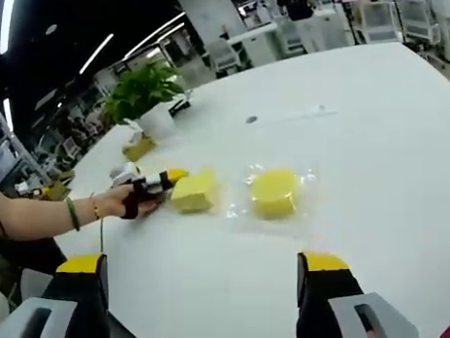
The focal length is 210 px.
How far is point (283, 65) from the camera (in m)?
0.834
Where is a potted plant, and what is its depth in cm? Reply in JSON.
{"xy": [143, 97], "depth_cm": 76.5}
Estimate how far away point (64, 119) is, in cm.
485.6
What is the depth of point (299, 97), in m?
0.545
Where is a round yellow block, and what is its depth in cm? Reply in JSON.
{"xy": [275, 191], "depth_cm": 29.9}
